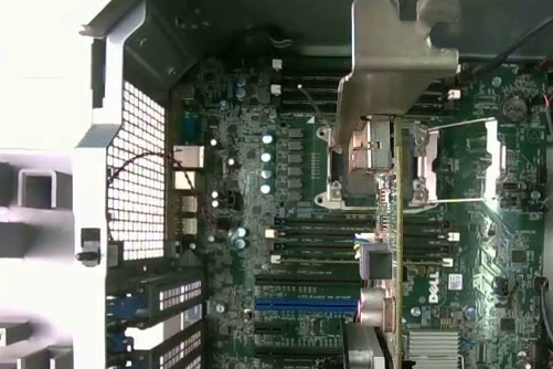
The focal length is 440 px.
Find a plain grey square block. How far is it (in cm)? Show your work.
Location: (8, 236)
Opposite edges: (9, 223), (9, 257)
Span in pixels = 257 − 223 = 34 px
Actual span ≈ 2.9 cm
Depth = focal length × actual span / span in pixels = 440 × 2.9 / 34 = 37.5 cm
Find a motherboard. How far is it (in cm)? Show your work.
Location: (278, 222)
Opposite edges: (178, 234), (541, 240)
Span in pixels = √((541 − 178)² + (240 − 234)²) = 363 px
Actual span ≈ 30.2 cm
Depth = focal length × actual span / span in pixels = 440 × 30.2 / 363 = 36.6 cm
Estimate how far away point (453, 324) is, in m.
0.368
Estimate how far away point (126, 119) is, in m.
0.261
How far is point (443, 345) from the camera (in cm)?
36.4
